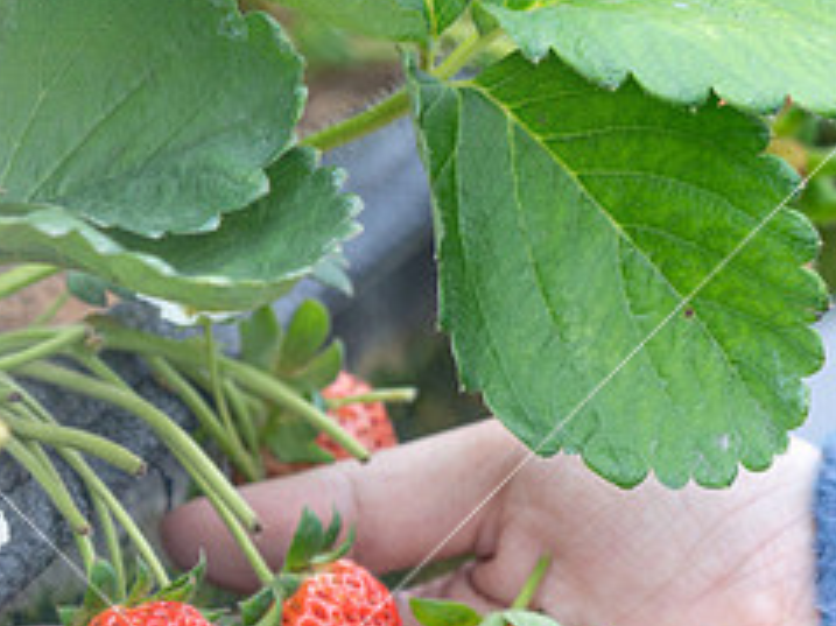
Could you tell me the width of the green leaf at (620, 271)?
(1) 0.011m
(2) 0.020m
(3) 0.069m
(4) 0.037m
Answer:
3
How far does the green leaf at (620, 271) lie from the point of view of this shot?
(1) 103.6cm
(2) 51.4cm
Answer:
2
